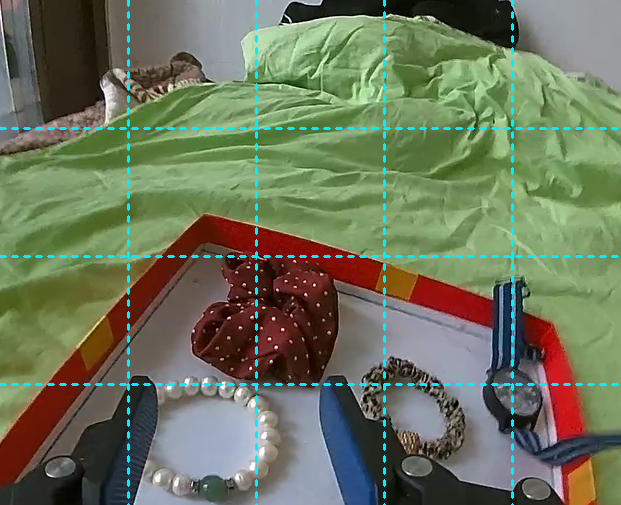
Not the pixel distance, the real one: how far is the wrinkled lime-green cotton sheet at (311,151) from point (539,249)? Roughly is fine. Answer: 27 centimeters
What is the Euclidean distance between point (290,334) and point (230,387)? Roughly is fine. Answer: 4 centimeters
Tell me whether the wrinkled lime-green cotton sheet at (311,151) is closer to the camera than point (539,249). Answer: No
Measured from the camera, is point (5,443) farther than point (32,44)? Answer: No
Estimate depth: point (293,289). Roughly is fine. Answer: 22 centimeters
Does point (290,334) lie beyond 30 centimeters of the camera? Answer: No
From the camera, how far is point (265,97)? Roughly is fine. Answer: 52 centimeters
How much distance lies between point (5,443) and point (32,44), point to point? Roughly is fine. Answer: 95 centimeters
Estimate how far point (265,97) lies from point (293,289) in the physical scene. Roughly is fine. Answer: 38 centimeters
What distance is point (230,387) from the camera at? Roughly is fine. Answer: 19 centimeters
